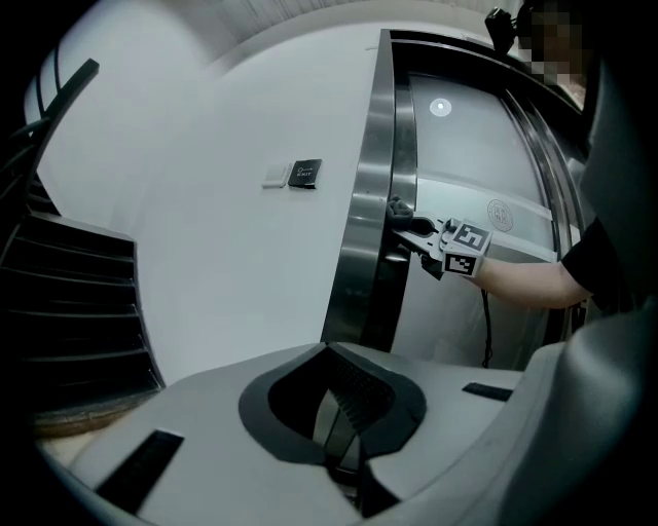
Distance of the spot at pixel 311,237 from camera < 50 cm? Yes
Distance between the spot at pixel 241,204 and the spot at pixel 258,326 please Approx. 37.5 cm
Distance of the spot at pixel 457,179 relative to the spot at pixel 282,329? Approx. 74.6 cm
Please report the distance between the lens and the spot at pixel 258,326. Approx. 35.9 cm
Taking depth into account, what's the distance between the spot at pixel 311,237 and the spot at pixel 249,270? Approx. 19.6 cm
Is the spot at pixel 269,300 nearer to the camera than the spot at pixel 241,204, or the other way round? The spot at pixel 269,300
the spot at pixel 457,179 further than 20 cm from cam Yes
